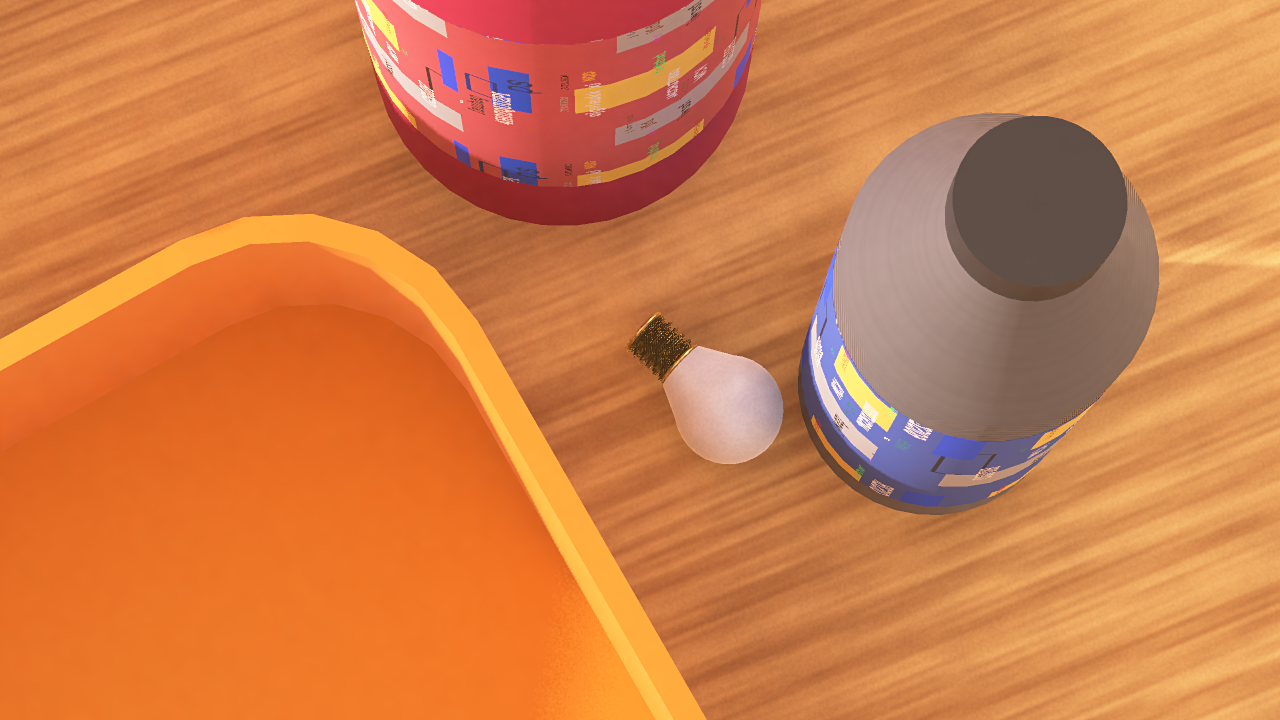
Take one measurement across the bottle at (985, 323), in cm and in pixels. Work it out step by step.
Real span ≈ 5.8 cm
Opposite edges: (853, 204), (1084, 412)
Span in pixels = √((1084 − 853)² + (412 − 204)²) = 311 px
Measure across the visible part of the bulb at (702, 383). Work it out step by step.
Real span ≈ 3.9 cm
Opposite edges: (643, 324), (767, 447)
Span in pixels = √((767 − 643)² + (447 − 324)²) = 175 px
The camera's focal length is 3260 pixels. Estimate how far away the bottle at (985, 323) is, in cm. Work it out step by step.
Distance from the camera = focal length × real span / span in pixels = 3260 × 5.8 / 311 = 60.8 cm
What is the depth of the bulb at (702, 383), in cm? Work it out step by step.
Distance from the camera = focal length × real span / span in pixels = 3260 × 3.9 / 175 = 72.7 cm
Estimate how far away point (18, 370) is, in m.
0.676
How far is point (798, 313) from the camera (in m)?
0.745
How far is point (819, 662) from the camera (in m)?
0.731
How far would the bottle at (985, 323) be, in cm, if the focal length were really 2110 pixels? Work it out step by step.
Distance from the camera = focal length × real span / span in pixels = 2110 × 5.8 / 311 = 39.4 cm
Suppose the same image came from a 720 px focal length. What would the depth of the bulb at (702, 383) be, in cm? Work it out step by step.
Distance from the camera = focal length × real span / span in pixels = 720 × 3.9 / 175 = 16.0 cm
